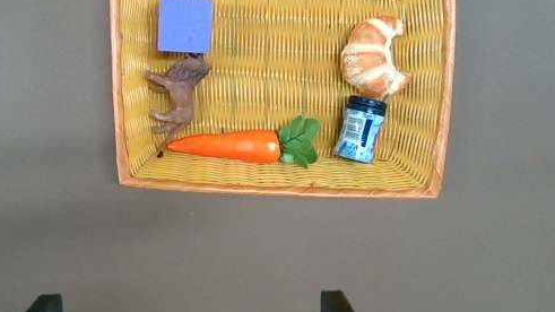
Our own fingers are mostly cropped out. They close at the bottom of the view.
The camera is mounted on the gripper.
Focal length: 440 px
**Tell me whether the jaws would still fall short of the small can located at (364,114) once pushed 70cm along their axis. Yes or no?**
No.

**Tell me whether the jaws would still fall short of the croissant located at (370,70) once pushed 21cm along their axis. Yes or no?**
Yes.

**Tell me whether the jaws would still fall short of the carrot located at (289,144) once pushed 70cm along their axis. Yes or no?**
No.

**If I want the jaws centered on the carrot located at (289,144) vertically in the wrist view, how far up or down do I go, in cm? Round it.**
1 up

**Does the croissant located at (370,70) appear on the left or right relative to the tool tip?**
right

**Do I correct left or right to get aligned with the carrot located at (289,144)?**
right

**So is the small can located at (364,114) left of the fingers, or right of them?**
right

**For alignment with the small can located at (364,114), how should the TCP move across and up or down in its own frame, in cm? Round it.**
19 right, 5 up

